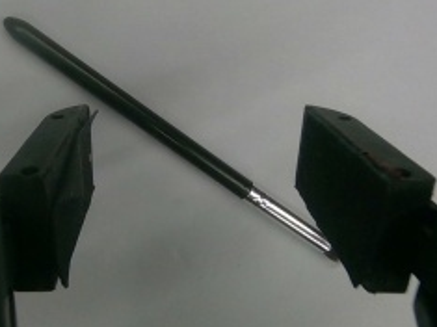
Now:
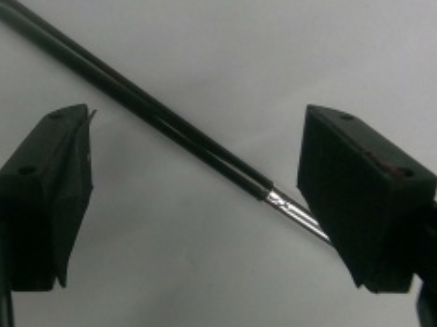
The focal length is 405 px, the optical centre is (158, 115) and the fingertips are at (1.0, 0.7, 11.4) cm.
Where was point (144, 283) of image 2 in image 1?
[140, 278]
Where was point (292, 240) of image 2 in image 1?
[272, 236]
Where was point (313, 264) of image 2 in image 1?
[294, 260]
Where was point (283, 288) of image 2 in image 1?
[267, 282]
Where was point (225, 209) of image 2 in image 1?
[212, 207]
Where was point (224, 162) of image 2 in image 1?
[209, 164]
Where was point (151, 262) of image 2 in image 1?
[147, 259]
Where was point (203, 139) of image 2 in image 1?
[189, 143]
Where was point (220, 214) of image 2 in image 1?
[208, 212]
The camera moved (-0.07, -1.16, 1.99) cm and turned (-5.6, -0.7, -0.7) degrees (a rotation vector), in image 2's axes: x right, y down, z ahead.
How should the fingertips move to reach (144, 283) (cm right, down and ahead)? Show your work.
Same point in image 1: (140, 278)
Lens distortion: small
Without the rotation = (140, 278) rotated by (5.6, 0.7, 0.7) degrees = (144, 233)
Parallax in y = 233 - 283 = -50 px
Pixels from centre = 233 - 115 = 118 px
Depth = (focal length * move down - pixels from centre * move ahead) / parallax = (405 * (-1.16) - 118 * 1.99) / (-50) = (-469.8 - 234.82) / (-50) = -704.62 / (-50) = 14.1 cm
Right of the camera = (x - centre x) * depth / focal length = (144 - 158) * 14.1 / 405 = -0.5 cm
Down from the camera = (y - centre y) * depth / focal length = (283 - 115) * 14.1 / 405 = 5.8 cm
Offset = (right, down, depth) - fingertips = (-0.5, 5.8, 14.1) - (1.0, 0.7, 11.4) = (-1.5, 5.1, 2.7) cm
If I closed now, would that point be between the fingertips? no
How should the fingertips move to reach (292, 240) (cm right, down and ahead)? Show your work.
Same point in image 1: (272, 236)
Lens distortion: small
Without the rotation = (272, 236) rotated by (5.6, 0.7, 0.7) degrees = (273, 196)
Parallax in y = 196 - 240 = -44 px
Pixels from centre = 196 - 115 = 81 px
Depth = (focal length * move down - pixels from centre * move ahead) / parallax = (405 * (-1.16) - 81 * 1.99) / (-44) = (-469.8 - 161.19) / (-44) = -630.99 / (-44) = 14.3 cm
Right of the camera = (x - centre x) * depth / focal length = (292 - 158) * 14.3 / 405 = 4.7 cm
Down from the camera = (y - centre y) * depth / focal length = (240 - 115) * 14.3 / 405 = 4.4 cm
Offset = (right, down, depth) - fingertips = (4.7, 4.4, 14.3) - (1.0, 0.7, 11.4) = (3.7, 3.7, 2.9) cm
If I closed now, would that point be between the fingertips? no
